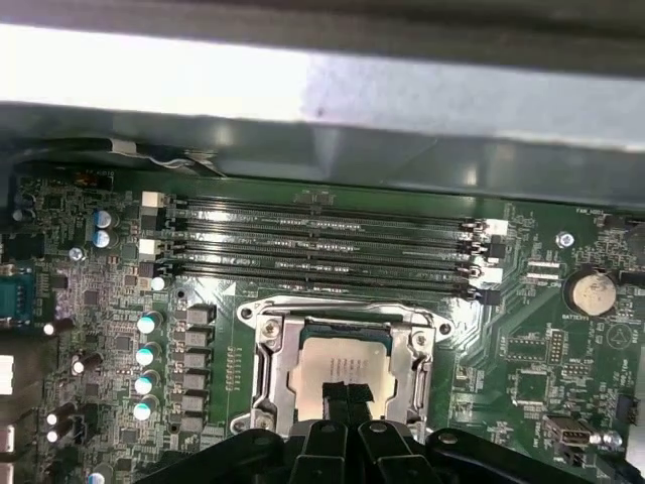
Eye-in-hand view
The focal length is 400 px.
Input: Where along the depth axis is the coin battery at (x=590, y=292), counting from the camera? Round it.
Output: I'd say 7 inches.
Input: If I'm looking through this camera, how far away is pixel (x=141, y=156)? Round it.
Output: Somewhere near 6 inches.
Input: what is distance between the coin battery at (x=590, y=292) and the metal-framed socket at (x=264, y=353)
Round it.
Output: approx 6 inches
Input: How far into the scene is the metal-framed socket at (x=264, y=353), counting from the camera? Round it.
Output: Close to 7 inches.
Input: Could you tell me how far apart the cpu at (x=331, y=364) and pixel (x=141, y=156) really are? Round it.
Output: roughly 5 inches
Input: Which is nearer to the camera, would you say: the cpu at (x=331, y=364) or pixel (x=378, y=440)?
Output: Pretty sure it's pixel (x=378, y=440).
